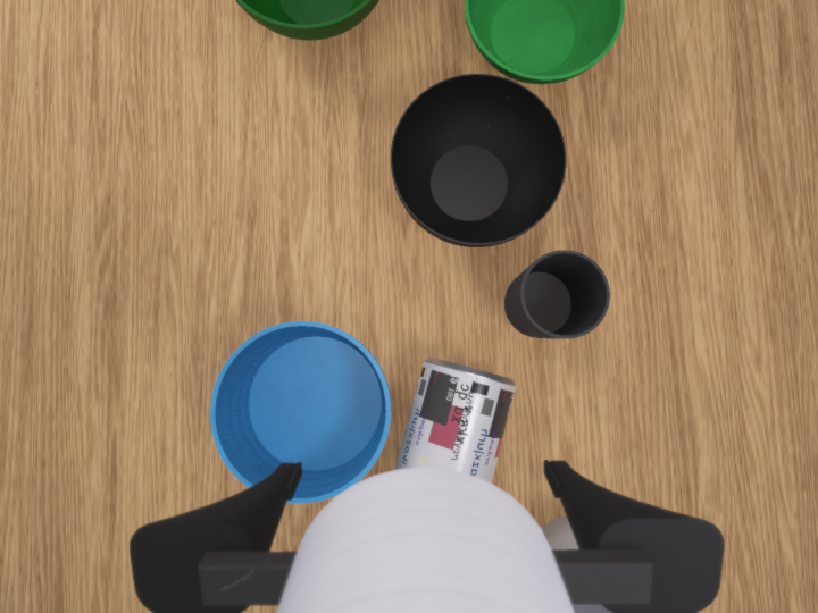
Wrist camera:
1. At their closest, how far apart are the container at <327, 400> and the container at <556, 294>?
0.111 m.
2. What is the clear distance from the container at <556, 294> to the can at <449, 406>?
0.039 m.
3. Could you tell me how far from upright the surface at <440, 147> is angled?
50 degrees.
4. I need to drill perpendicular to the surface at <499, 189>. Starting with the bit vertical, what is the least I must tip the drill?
0 degrees.
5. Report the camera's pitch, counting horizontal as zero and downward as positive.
85 degrees.
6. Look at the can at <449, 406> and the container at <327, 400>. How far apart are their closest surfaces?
0.013 m.
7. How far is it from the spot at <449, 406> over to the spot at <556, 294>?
0.148 m.
